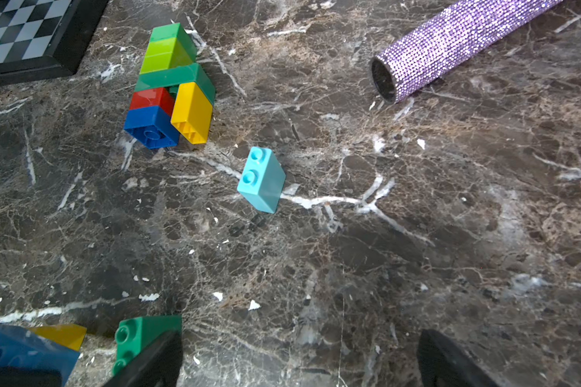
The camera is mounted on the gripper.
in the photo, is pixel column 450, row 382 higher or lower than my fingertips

In the photo, pixel column 450, row 382 appears lower than the fingertips.

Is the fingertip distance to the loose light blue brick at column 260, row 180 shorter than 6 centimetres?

no

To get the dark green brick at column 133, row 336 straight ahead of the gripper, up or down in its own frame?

Go down.

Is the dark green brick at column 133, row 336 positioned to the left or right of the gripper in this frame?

Should be left.

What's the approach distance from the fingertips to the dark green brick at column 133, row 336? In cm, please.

Still 3.5 centimetres.

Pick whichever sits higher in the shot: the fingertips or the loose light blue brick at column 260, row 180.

The loose light blue brick at column 260, row 180 is higher in the shot.

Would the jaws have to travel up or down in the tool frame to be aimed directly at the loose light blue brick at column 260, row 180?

It's up in the gripper's frame.

